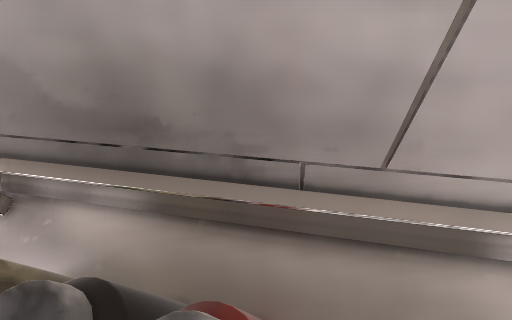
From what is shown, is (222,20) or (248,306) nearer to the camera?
(222,20)

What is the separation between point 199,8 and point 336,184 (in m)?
0.18

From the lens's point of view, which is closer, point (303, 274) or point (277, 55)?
point (277, 55)

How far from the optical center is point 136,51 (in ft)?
0.53

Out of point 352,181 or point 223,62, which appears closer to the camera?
point 223,62

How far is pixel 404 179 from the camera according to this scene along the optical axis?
8.96 inches

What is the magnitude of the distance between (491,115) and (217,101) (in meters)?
0.16

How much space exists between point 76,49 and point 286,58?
0.412 ft

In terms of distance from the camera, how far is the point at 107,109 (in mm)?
218

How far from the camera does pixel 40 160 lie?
334mm

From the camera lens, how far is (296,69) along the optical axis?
0.502 feet

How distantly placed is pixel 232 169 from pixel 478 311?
0.26 m

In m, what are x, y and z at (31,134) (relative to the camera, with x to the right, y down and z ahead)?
(-0.220, -0.025, 0.279)

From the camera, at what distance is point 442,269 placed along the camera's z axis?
0.28 m

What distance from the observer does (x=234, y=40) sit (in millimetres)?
144

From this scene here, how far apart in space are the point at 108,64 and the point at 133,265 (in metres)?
0.23

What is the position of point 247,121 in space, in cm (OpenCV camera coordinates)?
(-0.6, -2.7, 19.9)

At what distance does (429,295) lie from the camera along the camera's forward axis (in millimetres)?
269

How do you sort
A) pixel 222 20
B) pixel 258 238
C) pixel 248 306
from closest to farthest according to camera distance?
pixel 222 20 < pixel 248 306 < pixel 258 238

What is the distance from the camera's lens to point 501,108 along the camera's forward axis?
15.1 centimetres

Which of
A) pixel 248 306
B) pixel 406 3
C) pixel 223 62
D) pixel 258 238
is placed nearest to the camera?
pixel 406 3

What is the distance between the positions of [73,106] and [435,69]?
0.807ft

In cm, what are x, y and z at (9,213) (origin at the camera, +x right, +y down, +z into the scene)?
(-32.6, 7.1, 37.6)
